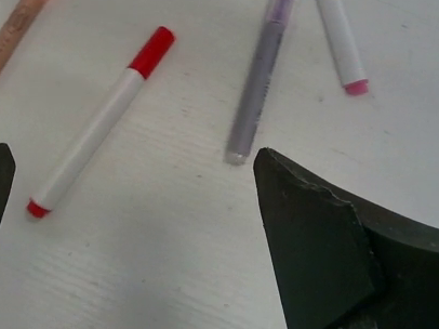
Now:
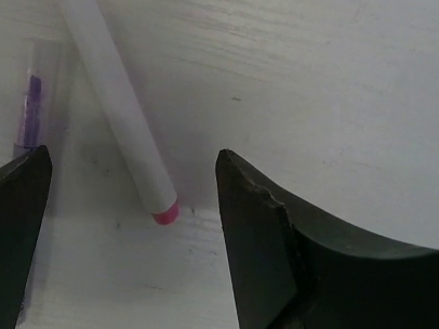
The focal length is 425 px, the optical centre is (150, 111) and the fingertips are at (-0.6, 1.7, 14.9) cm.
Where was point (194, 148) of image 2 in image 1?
[376, 54]
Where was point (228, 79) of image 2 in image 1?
[399, 13]
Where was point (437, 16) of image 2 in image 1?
out of view
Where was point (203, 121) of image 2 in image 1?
[383, 37]
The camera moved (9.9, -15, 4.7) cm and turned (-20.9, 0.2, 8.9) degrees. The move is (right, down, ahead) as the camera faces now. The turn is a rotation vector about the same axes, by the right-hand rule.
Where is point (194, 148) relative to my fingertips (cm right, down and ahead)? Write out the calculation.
Match in image 1: (376, 54)
Lens distortion: small
With the camera's turn undone = (376, 54) rotated by (20.9, -0.2, -8.9) degrees = (381, -161)
Parallax in y = -161 - 148 = -309 px
Pixels from centre = -161 - 111 = -272 px
Depth = (focal length * move down - pixels from centre * move ahead) / parallax = (425 * (-15) - (-272) * 4.7) / (-309) = (-6375 - (-1278.4)) / (-309) = -5096.6 / (-309) = 16.5 cm
Right of the camera = (x - centre x) * depth / focal length = (194 - 150) * 16.5 / 425 = 1.7 cm
Down from the camera = (y - centre y) * depth / focal length = (148 - 111) * 16.5 / 425 = 1.4 cm
From the fingertips = (right, down, depth) - fingertips = (1.7, 1.4, 16.5) - (-0.6, 1.7, 14.9) = (2.3, -0.3, 1.6) cm
Between the fingers? maybe
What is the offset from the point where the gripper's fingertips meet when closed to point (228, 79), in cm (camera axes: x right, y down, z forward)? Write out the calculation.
Match in image 1: (399, 13)
Lens distortion: small
With the camera's turn undone = (399, 13) rotated by (20.9, -0.2, -8.9) degrees = (410, -222)
Parallax in y = -222 - 79 = -301 px
Pixels from centre = -222 - 111 = -333 px
Depth = (focal length * move down - pixels from centre * move ahead) / parallax = (425 * (-15) - (-333) * 4.7) / (-301) = (-6375 - (-1565.1)) / (-301) = -4809.9 / (-301) = 16.0 cm
Right of the camera = (x - centre x) * depth / focal length = (228 - 150) * 16.0 / 425 = 2.9 cm
Down from the camera = (y - centre y) * depth / focal length = (79 - 111) * 16.0 / 425 = -1.2 cm
From the fingertips = (right, down, depth) - fingertips = (2.9, -1.2, 16.0) - (-0.6, 1.7, 14.9) = (3.5, -2.9, 1.1) cm
Between the fingers? no
